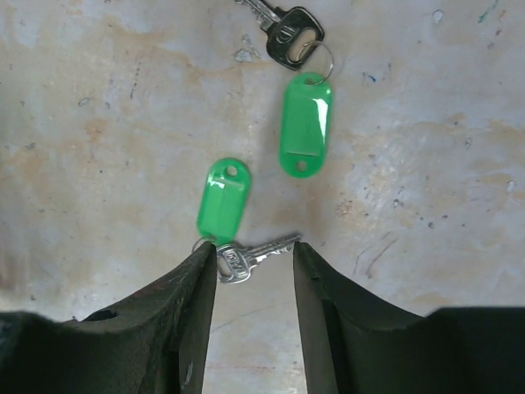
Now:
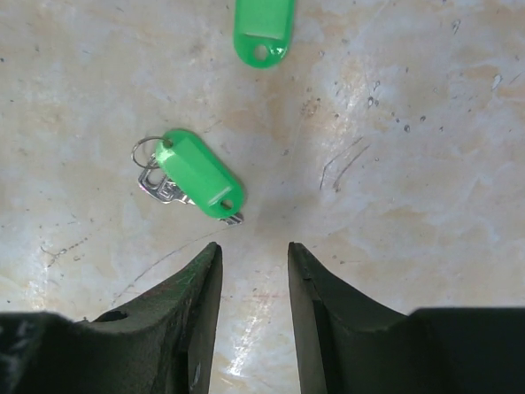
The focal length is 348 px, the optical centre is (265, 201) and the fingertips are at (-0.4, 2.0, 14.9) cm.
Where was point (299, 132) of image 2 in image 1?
[334, 227]
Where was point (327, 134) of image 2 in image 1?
[358, 229]
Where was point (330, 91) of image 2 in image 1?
[360, 195]
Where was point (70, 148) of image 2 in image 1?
[144, 237]
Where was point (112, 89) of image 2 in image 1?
[180, 194]
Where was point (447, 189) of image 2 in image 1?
[474, 278]
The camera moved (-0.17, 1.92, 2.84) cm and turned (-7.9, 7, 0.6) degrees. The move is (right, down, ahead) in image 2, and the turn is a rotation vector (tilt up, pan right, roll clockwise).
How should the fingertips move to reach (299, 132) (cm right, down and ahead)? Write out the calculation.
Match in image 1: (334, 227)
Lens distortion: small
Corrected for the turn = (334, 227) rotated by (7.9, -7, -0.6) degrees = (291, 178)
Parallax in y = 178 − 132 = 46 px
Pixels from centre = 178 − 201 = -23 px
Depth = (focal length × move down − pixels from centre × move ahead) / parallax = (348 × 1.92 − (-23) × 2.84) / 46 = (668.16 − (-65.32)) / 46 = 733.48 / 46 = 15.9 cm
Right of the camera = (x − centre x) × depth / focal length = (299 − 265) × 15.9 / 348 = 1.6 cm
Down from the camera = (y − centre y) × depth / focal length = (132 − 201) × 15.9 / 348 = -3.2 cm
From the fingertips = (right, down, depth) − fingertips = (1.6, -3.2, 15.9) − (-0.4, 2.0, 14.9) = (2.0, -5.2, 1.0) cm
If I closed now, would that point be between the fingertips? no
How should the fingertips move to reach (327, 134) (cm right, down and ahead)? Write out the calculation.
Match in image 1: (358, 229)
Lens distortion: small
Corrected for the turn = (358, 229) rotated by (7.9, -7, -0.6) degrees = (314, 180)
Parallax in y = 180 − 134 = 46 px
Pixels from centre = 180 − 201 = -21 px
Depth = (focal length × move down − pixels from centre × move ahead) / parallax = (348 × 1.92 − (-21) × 2.84) / 46 = (668.16 − (-59.64)) / 46 = 727.8 / 46 = 15.8 cm
Right of the camera = (x − centre x) × depth / focal length = (327 − 265) × 15.8 / 348 = 2.8 cm
Down from the camera = (y − centre y) × depth / focal length = (134 − 201) × 15.8 / 348 = -3.0 cm
From the fingertips = (right, down, depth) − fingertips = (2.8, -3.0, 15.8) − (-0.4, 2.0, 14.9) = (3.2, -5.0, 0.9) cm
If I closed now, would that point be between the fingertips? no
